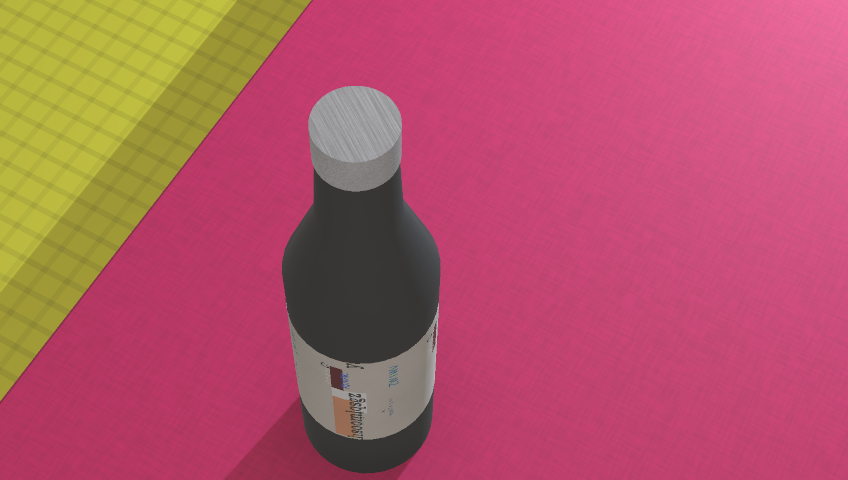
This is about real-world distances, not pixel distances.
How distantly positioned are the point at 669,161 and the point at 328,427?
240mm

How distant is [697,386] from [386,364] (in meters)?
0.19

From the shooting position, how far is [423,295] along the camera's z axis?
0.52 m

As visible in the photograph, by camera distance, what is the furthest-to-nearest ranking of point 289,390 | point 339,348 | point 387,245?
point 289,390, point 339,348, point 387,245

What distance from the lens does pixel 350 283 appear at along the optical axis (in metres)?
0.50

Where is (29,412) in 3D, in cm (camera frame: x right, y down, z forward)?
(-18.2, 7.9, 64.6)

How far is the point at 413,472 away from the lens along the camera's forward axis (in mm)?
634

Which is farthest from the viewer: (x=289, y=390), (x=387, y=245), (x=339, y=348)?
(x=289, y=390)

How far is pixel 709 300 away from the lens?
0.68 metres

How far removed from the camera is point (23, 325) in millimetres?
1494

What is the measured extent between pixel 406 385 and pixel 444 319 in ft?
0.37

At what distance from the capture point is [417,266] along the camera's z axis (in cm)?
50.9

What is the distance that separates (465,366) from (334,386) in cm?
11.8

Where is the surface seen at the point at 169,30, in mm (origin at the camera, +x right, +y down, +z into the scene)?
(-308, -254, 1699)

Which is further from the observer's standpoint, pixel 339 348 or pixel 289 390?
pixel 289 390

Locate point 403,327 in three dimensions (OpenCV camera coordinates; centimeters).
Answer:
(-0.8, 3.2, 51.9)

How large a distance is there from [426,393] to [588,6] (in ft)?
0.91

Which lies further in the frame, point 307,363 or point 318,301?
point 307,363

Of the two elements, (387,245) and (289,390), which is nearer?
(387,245)

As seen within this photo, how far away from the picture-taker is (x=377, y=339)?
51.8cm

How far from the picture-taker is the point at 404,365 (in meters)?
0.55

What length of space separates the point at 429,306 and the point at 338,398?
6.7cm

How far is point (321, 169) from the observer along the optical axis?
454mm
